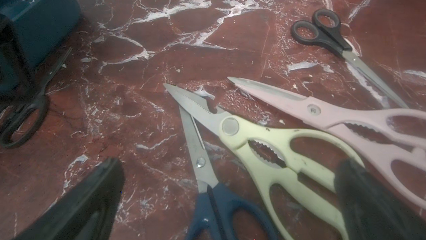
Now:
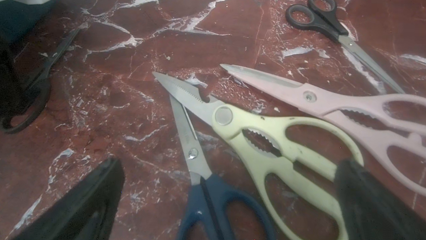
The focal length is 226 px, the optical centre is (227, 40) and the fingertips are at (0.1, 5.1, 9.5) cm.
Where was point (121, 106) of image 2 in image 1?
[133, 115]
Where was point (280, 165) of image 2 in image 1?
[284, 175]
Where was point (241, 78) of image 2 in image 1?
[247, 90]
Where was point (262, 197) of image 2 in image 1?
[267, 207]
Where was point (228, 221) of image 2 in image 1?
[234, 229]
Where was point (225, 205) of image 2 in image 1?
[230, 214]
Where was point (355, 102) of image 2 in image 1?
[359, 116]
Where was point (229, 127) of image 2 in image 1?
[236, 137]
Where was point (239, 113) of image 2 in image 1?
[245, 125]
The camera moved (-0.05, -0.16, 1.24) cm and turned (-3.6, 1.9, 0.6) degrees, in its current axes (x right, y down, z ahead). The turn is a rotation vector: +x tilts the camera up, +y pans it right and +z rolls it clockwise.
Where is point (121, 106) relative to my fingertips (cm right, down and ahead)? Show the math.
Same point in image 1: (133, 115)
Lens distortion: small
With the camera's turn undone = (133, 115) rotated by (3.6, -1.9, -0.6) degrees = (127, 101)
Disparity in x = 127 - 121 = 6 px, too small to triangulate
Depth ~ 21.8 cm
Right of the camera ~ -10.2 cm
Down from the camera ~ 5.9 cm
From the fingertips = (right, down, depth) - fingertips = (-10.2, 5.9, 21.8) - (0.1, 5.1, 9.5) = (-10.3, 0.8, 12.3) cm
Between the fingers? no
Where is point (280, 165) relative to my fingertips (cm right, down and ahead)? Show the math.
Same point in image 1: (284, 175)
Lens distortion: small
With the camera's turn undone = (284, 175) rotated by (3.6, -1.9, -0.6) degrees = (276, 155)
Disparity in y = 155 - 165 = -10 px
Pixels from centre = 155 - 40 = 115 px
Depth = (focal length * move down - pixels from centre * move ahead) / disparity = (226 * (-0.16) - 115 * 1.24) / (-10) = (-36.16 - 142.6) / (-10) = -178.76 / (-10) = 17.9 cm
Right of the camera ~ 4.2 cm
Down from the camera ~ 9.2 cm
From the fingertips = (right, down, depth) - fingertips = (4.2, 9.2, 17.9) - (0.1, 5.1, 9.5) = (4.1, 4.1, 8.4) cm
Between the fingers? no
